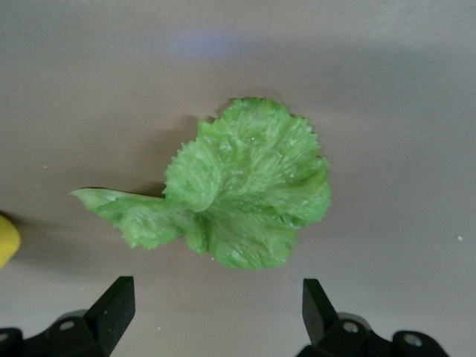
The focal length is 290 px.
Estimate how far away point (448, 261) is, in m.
0.254
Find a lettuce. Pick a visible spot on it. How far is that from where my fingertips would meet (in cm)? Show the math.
Where the fingertips would meet: at (220, 284), depth ≈ 16.4 cm
Lettuce: at (245, 187), depth ≈ 19.0 cm
Ahead = object depth - fingertip depth = 19.0 - 16.4 = 2.6 cm
Right of the fingertips ≈ 1.5 cm
Down from the fingertips ≈ -5.5 cm
Distance = √(ahead² + right² + down²) = √(2.6² + 1.5² + (-5.5)²) = 6.3 cm
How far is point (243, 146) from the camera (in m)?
0.179
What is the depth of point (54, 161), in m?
0.185
